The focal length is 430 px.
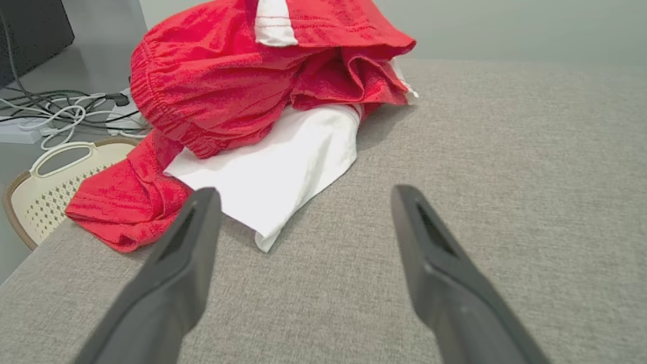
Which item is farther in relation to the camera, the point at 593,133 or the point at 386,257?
the point at 593,133

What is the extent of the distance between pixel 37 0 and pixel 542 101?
1.816 m

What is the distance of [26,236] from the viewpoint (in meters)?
0.607

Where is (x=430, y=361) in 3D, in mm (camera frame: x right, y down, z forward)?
(46, 77, 186)

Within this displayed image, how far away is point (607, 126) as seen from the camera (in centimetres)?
30.6

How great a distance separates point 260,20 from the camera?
0.761ft

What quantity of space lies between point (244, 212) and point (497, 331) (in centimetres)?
18.9

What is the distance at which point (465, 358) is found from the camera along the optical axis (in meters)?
0.067

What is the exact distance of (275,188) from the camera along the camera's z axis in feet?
0.824

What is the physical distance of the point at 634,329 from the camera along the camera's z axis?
0.608 feet

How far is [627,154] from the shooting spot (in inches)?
10.91

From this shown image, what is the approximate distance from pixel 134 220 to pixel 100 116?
3.448 ft

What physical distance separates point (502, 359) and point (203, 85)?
0.694 feet

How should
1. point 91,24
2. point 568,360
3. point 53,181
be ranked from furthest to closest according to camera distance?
point 91,24 → point 53,181 → point 568,360

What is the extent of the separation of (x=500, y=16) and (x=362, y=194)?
1.822ft

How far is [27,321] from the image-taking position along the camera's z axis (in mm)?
232

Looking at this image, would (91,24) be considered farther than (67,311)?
Yes

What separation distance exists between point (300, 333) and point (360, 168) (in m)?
0.123

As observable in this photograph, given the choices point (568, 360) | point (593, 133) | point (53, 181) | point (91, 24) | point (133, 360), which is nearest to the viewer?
point (133, 360)

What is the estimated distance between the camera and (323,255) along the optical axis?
0.234 metres

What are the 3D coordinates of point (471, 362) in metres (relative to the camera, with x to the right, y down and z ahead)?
(0.022, 0.027, 0.066)

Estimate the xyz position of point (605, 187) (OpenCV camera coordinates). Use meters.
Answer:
(0.166, 0.003, 0.252)
